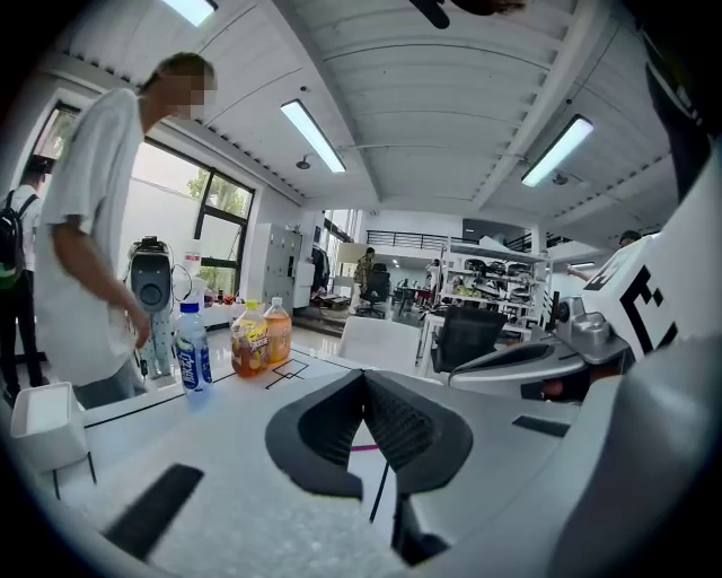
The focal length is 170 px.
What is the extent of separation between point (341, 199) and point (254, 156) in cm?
191.8

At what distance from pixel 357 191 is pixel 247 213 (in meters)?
2.246

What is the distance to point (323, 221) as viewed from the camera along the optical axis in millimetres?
4696

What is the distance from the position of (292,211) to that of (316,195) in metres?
0.666

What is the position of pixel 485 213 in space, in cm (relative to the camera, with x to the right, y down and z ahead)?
(248.7, -142.1, 280.6)

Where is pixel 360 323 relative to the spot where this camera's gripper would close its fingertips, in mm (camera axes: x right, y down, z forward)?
(-8, 179, 913)

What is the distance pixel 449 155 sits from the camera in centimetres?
181.8

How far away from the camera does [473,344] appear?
1.196m

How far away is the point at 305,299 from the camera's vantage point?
3.793m

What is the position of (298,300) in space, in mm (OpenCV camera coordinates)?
(-1349, 338, 3586)

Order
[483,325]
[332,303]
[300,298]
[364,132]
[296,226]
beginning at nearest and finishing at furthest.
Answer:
[483,325]
[364,132]
[296,226]
[300,298]
[332,303]

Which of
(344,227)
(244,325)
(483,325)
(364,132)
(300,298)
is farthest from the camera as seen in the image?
(344,227)

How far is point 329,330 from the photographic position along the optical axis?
308.1cm

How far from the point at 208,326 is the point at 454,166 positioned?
14.396 ft

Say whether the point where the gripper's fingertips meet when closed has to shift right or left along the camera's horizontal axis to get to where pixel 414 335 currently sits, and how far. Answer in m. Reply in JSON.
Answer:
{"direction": "right", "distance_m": 0.289}

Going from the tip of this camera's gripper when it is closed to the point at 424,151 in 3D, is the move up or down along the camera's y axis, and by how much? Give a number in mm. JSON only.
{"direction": "up", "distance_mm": 1849}

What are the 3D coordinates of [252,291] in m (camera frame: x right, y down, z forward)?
(-1.924, 0.116, 2.743)

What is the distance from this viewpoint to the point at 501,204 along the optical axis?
262.1 cm

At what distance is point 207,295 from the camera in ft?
6.834

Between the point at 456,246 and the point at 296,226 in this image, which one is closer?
the point at 456,246

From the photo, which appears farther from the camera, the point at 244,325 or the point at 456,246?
the point at 456,246

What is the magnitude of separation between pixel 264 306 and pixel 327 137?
2706mm

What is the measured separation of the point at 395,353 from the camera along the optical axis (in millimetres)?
891

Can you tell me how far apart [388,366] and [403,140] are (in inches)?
97.20

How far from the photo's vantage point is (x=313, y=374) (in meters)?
0.467

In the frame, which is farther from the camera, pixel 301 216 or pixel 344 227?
pixel 344 227

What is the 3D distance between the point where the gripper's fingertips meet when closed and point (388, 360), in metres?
0.874
